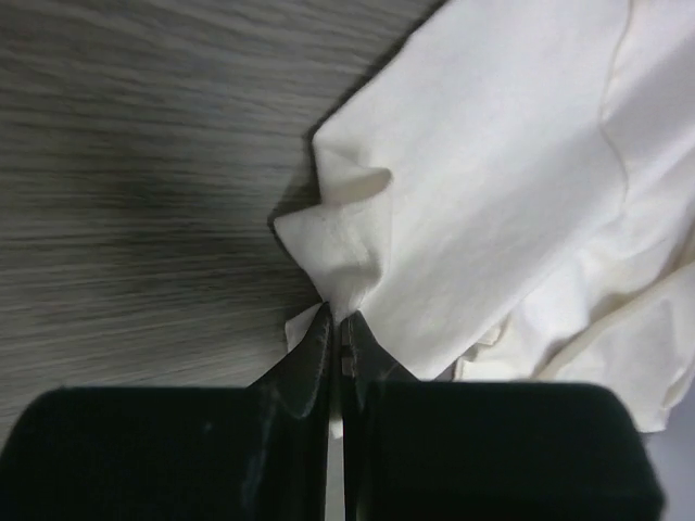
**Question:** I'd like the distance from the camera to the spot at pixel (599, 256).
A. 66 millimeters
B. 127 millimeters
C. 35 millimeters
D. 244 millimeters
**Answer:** D.

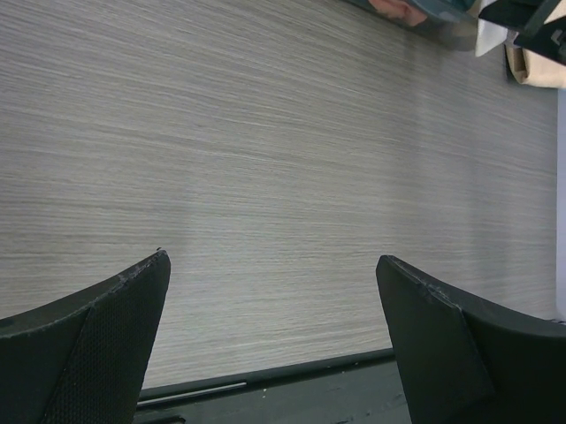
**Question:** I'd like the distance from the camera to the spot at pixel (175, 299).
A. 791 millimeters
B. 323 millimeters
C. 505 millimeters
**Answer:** B.

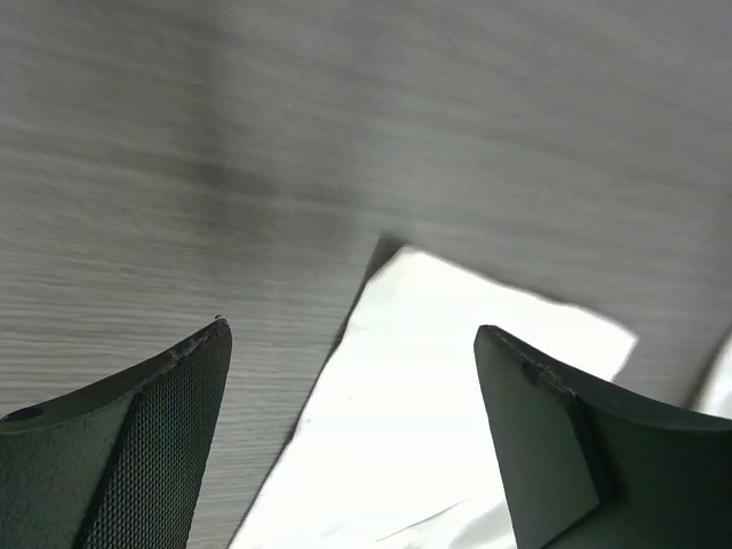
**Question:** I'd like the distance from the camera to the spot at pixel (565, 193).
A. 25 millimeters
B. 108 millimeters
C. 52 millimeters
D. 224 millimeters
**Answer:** D.

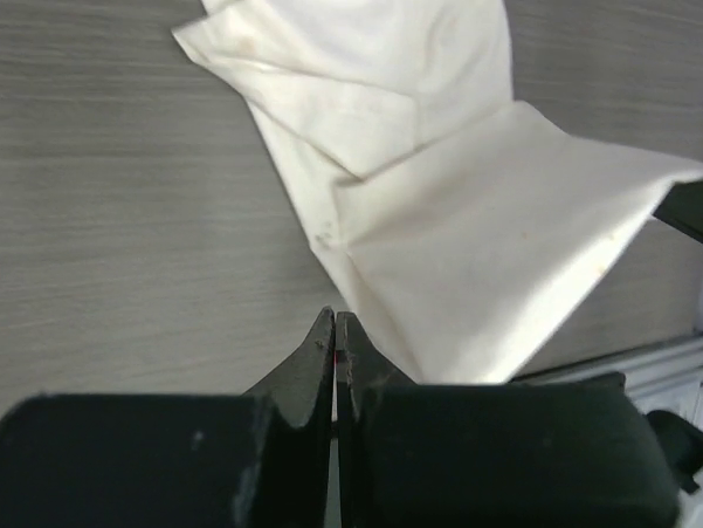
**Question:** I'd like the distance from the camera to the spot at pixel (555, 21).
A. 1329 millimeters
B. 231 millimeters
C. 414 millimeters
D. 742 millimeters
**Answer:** C.

